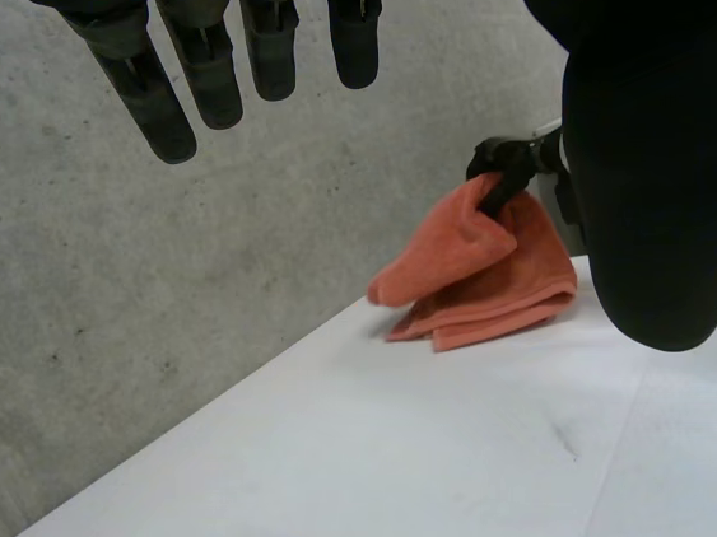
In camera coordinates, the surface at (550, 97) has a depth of 71.8 inches.
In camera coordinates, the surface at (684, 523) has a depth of 10.2 inches.
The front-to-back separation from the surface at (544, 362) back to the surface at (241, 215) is 12.5 inches.
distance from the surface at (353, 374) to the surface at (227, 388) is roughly 9.0 inches
